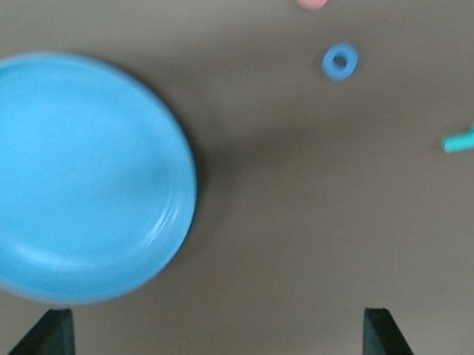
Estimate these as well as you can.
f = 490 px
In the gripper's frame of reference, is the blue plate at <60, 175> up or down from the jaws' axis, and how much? up by 0.011 metres
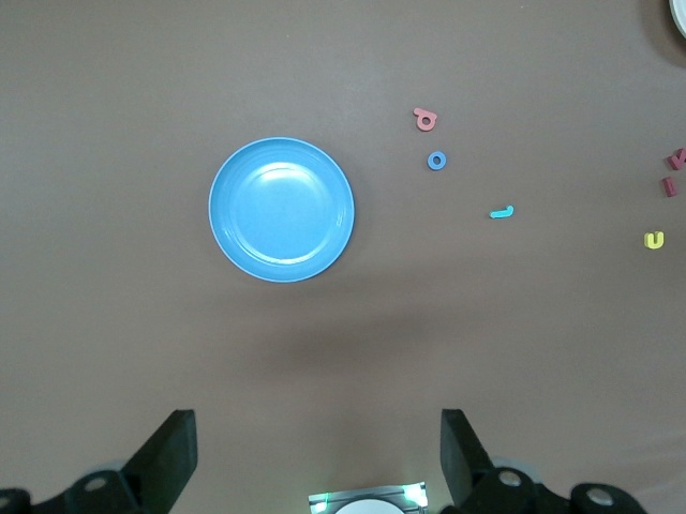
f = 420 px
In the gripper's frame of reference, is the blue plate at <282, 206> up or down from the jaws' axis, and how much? up by 0.103 metres
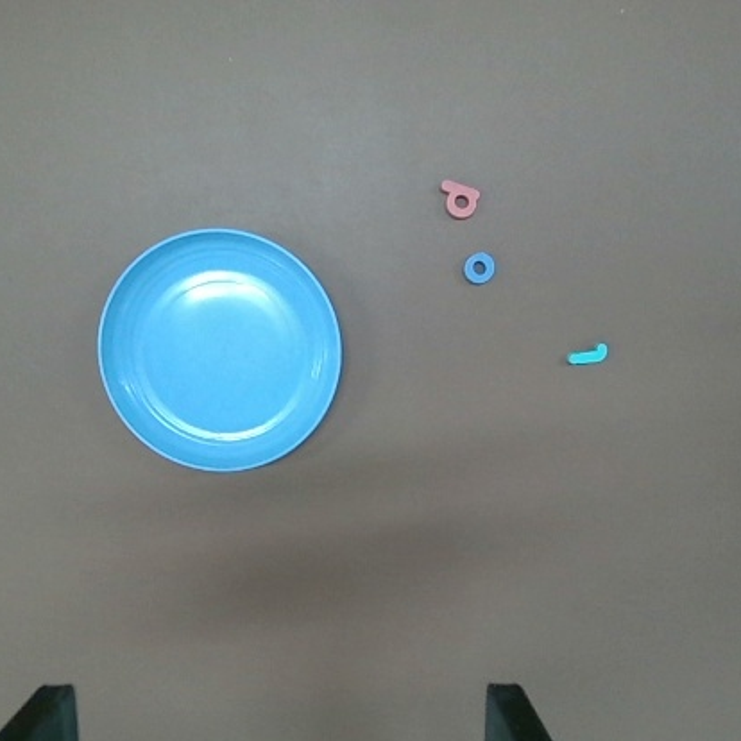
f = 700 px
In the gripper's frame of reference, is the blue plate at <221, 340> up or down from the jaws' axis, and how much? up by 0.106 metres
